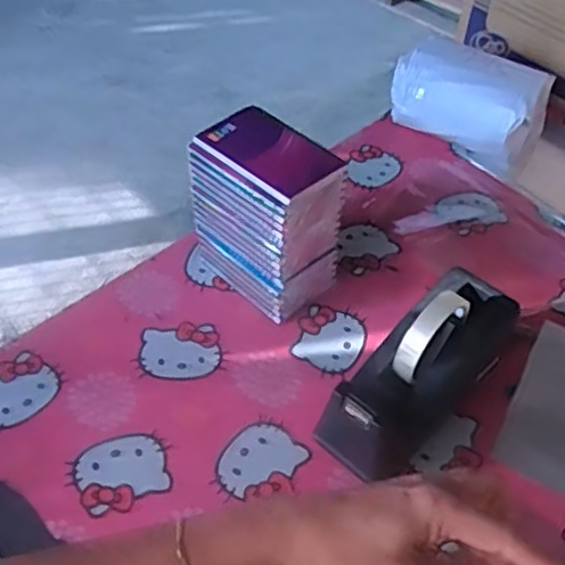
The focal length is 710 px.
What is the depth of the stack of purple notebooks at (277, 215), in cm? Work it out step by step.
Opposite edges: (272, 114), (273, 321)
True size ≈ 21.2 cm
Apparent size = sqrt((273 - 272)^2 + (321 - 114)^2) = 207 px
Depth = focal length * true size / apparent size = 710 * 21.2 / 207 = 72.7 cm
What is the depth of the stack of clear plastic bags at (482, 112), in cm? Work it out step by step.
Opposite edges: (392, 77), (543, 127)
True size ≈ 21.1 cm
Apparent size = sqrt((543 - 392)^2 + (127 - 77)^2) = 159 px
Depth = focal length * true size / apparent size = 710 * 21.1 / 159 = 94.2 cm
